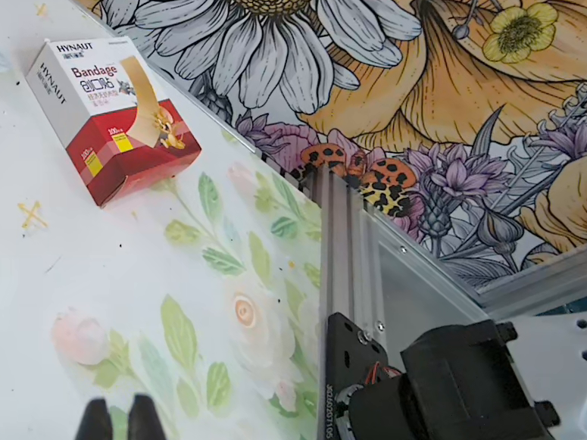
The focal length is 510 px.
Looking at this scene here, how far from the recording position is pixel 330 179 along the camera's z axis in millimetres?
707

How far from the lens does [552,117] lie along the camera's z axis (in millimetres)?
661

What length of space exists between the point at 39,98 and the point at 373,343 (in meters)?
0.395

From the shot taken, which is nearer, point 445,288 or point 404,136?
point 404,136

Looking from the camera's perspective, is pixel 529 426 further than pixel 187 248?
No

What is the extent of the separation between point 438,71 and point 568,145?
162 mm

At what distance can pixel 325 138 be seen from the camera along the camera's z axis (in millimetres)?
692

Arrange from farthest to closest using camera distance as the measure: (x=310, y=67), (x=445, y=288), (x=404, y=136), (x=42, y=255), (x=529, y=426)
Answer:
(x=445, y=288) > (x=404, y=136) > (x=310, y=67) > (x=529, y=426) > (x=42, y=255)

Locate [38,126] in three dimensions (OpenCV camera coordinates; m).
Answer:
(-0.210, -0.070, 0.386)

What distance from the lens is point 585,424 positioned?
15.62 inches

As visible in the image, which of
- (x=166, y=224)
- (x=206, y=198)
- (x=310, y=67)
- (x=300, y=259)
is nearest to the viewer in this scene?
(x=166, y=224)

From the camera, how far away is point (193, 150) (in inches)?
17.67

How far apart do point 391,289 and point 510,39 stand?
281mm

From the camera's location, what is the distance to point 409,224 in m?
0.773

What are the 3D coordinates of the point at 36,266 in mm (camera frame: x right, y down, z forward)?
(-177, 34, 331)

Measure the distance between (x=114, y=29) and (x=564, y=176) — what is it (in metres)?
0.549

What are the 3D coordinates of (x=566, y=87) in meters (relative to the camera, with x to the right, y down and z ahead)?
(0.267, -0.135, 0.636)

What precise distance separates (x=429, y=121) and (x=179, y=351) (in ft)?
1.356

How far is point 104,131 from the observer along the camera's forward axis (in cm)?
37.8

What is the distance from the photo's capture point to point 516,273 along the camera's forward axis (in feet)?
2.669

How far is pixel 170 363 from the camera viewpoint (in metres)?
0.384

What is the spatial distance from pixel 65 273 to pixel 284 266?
0.809 ft

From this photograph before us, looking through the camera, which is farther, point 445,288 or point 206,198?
point 445,288
